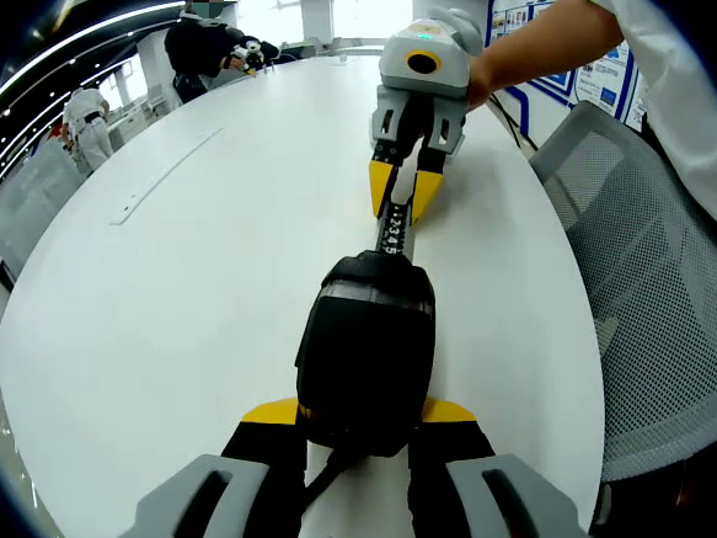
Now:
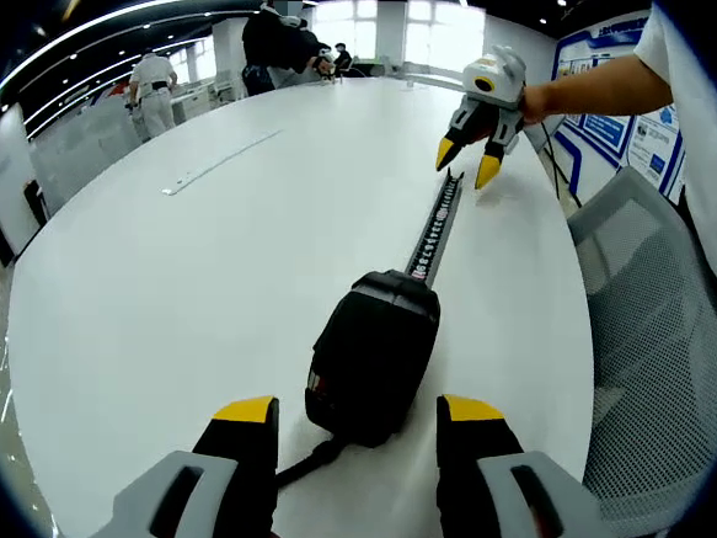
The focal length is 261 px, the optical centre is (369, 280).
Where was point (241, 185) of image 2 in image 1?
[188, 196]
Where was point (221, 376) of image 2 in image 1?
[213, 406]
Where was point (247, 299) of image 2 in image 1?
[218, 318]
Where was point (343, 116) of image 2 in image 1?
[280, 102]
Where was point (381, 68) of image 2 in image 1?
[312, 49]
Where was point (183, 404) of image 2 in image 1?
[185, 445]
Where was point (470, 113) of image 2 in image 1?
moved
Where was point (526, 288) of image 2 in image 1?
[503, 243]
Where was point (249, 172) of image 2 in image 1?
[193, 182]
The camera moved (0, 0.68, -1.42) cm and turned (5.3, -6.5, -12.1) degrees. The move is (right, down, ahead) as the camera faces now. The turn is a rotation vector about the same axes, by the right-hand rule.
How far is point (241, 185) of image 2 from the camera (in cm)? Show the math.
Match in image 1: (188, 196)
Lens distortion: too large to triangulate
Depth by eye ≈ 32.0 cm
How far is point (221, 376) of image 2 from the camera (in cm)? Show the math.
Match in image 1: (213, 406)
Lens distortion: too large to triangulate
Depth by eye ≈ 15.3 cm
